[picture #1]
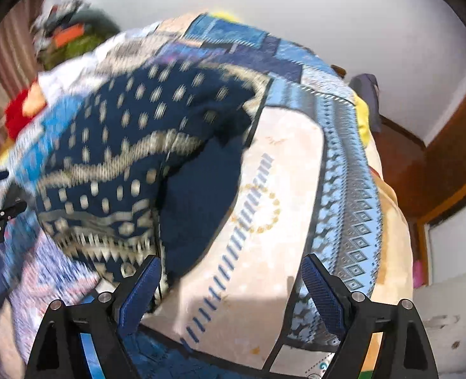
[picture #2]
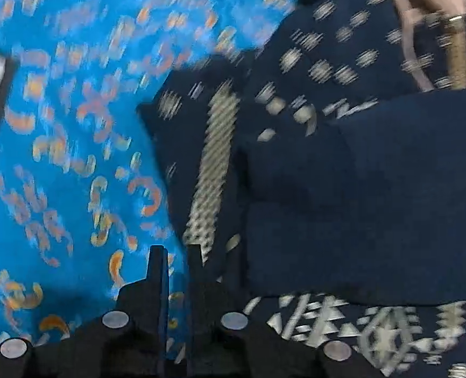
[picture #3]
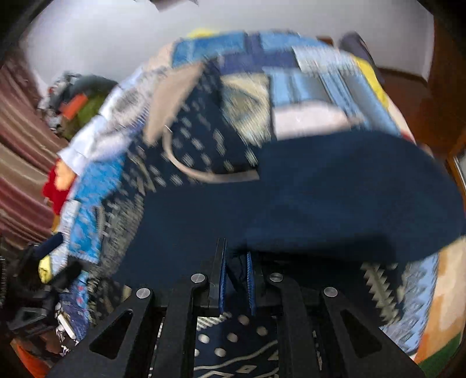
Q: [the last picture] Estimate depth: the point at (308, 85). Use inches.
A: I'd estimate 8.8 in.
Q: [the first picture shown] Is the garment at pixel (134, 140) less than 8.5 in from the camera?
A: Yep
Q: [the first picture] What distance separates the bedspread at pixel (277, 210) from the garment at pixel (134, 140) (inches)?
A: Best guess: 6.1 in.
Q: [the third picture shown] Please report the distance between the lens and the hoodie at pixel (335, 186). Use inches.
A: Roughly 4.0 in from the viewpoint.
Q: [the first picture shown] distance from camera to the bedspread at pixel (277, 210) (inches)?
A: 7.6 in or so.
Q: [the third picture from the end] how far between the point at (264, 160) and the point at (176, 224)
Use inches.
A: Estimated: 4.9 in.
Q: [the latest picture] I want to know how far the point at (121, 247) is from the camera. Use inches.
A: It's roughly 9.7 in from the lens.
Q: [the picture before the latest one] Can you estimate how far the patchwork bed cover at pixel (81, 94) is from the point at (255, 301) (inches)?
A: approx 5.3 in
